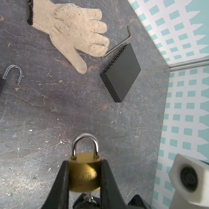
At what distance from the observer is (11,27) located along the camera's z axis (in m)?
0.181

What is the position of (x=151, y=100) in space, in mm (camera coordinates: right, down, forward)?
(198, -18, 575)

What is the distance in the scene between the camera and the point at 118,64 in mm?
361

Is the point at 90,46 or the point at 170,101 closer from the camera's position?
the point at 90,46

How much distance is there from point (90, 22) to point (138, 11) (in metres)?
0.316

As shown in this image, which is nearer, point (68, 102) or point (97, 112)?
point (68, 102)

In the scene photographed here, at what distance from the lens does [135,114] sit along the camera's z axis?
18.85 inches

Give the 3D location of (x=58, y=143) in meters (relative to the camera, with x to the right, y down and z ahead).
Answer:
(-0.102, 0.079, 0.252)

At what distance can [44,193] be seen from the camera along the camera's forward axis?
0.762ft

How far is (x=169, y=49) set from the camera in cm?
67.8

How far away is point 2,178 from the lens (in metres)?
0.178

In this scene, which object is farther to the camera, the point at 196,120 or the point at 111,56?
the point at 196,120

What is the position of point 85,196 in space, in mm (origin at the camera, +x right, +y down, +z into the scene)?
(-11, 46, 66)

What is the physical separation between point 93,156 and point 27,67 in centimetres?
20.2

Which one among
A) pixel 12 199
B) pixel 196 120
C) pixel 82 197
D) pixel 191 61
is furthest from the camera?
pixel 191 61

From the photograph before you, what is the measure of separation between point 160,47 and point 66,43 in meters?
0.573

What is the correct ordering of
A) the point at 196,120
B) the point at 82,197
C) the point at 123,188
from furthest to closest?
the point at 196,120 → the point at 123,188 → the point at 82,197

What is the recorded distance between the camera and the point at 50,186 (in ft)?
0.791

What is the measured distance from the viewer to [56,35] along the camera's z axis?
0.777 ft

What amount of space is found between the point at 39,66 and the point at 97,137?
0.742 feet

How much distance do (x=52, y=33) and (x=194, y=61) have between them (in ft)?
2.433

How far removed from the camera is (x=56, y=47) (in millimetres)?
239

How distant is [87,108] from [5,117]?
17.9cm
